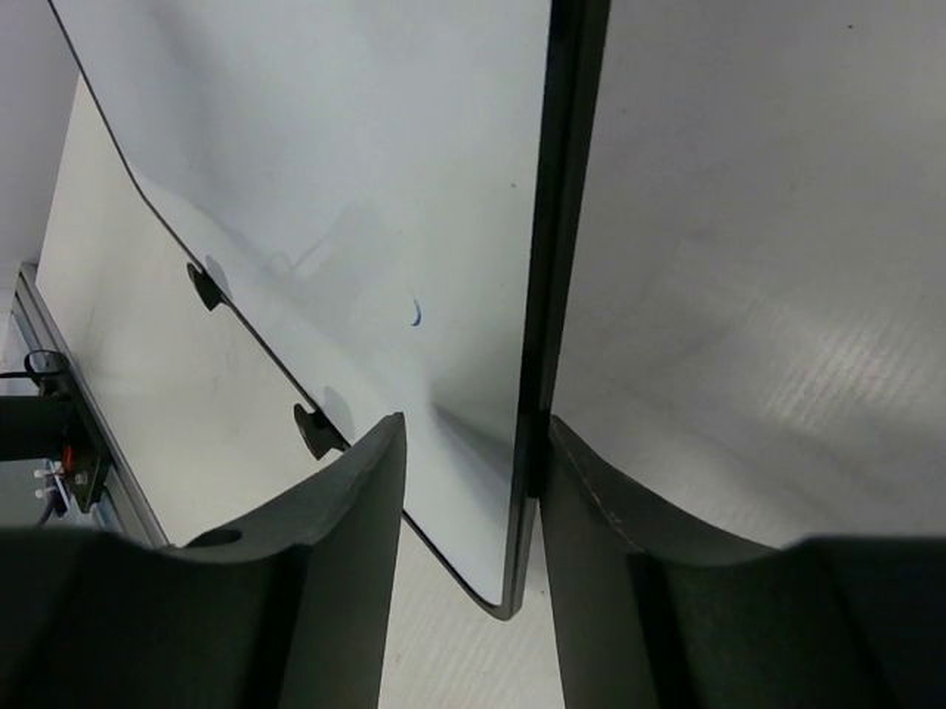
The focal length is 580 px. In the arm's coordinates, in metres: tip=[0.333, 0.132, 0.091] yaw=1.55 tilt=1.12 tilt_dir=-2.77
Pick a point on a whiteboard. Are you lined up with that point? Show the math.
Whiteboard: pixel (336, 151)
Spot straight below the gripper: (616, 435)
Error right in the image ~ -0.027 m
Error up in the image ~ 0.076 m
Image right, in the arm's axes = (cos(yaw), sin(yaw)) = (cos(1.55), sin(1.55)) = (0.021, 1.000)
Image up, in the arm's axes = (-sin(yaw), cos(yaw)) = (-1.000, 0.021)
Move = error right * image right + error up * image up = -0.027 * (0.021, 1.000) + 0.076 * (-1.000, 0.021) = (-0.077, -0.025) m
Goal = tip + move = (0.333, 0.132) + (-0.077, -0.025) = (0.256, 0.107) m
Length of the move = sqrt((-0.077)**2 + (-0.025)**2) = 0.081 m
Lined up (within 0.02 m)? 0.081 >= 0.02, so no
